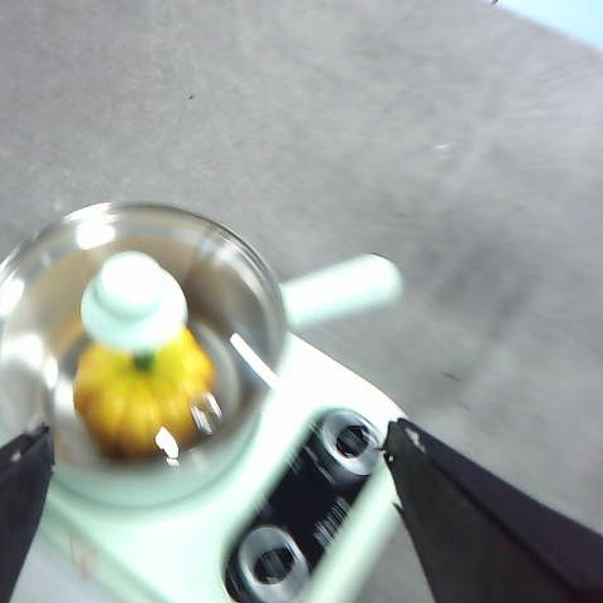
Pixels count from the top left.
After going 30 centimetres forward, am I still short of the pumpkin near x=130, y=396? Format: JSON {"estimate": false}
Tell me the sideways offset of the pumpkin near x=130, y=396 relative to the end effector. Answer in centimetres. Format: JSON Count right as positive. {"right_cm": -4.5}
